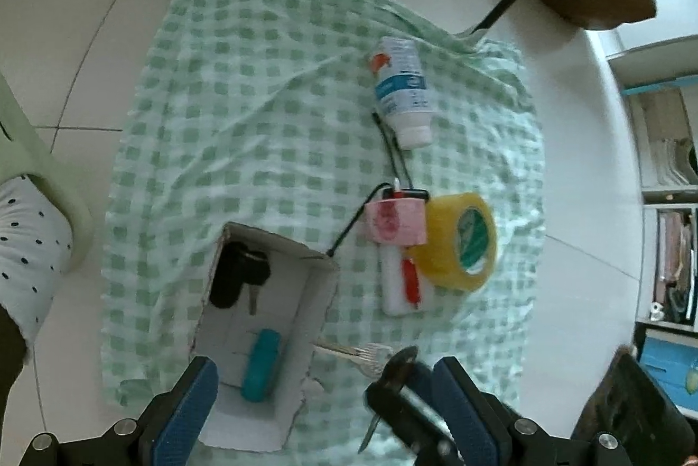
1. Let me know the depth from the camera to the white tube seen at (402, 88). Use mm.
Maybe 311 millimeters.
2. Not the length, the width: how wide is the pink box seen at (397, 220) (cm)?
The pink box seen at (397, 220): about 4.4 centimeters.
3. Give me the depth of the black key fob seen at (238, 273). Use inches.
I'd say 12.1 inches.
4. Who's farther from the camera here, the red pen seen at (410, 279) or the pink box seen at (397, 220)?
It's the red pen.
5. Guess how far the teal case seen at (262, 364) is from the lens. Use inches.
Roughly 12.3 inches from the viewpoint.
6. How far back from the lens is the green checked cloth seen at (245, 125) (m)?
About 0.305 meters.
